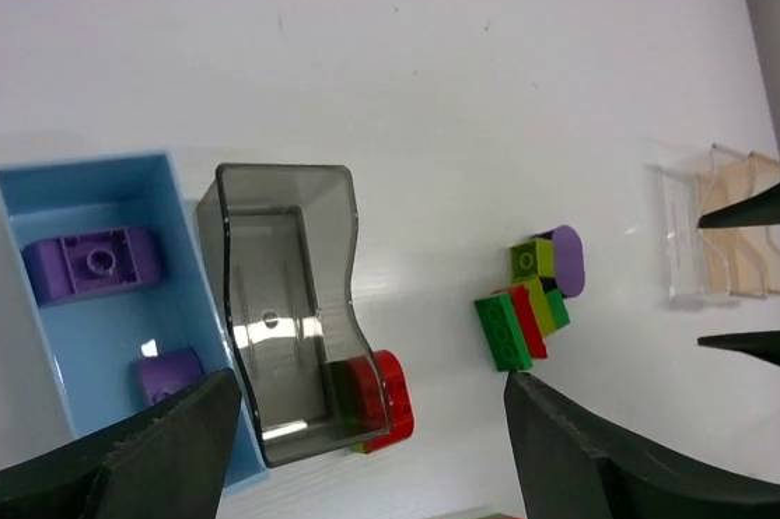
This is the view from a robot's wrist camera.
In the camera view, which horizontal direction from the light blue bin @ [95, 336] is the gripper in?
right
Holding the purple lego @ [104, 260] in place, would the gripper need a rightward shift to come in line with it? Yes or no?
no
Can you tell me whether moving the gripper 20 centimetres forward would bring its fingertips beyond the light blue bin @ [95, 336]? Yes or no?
yes
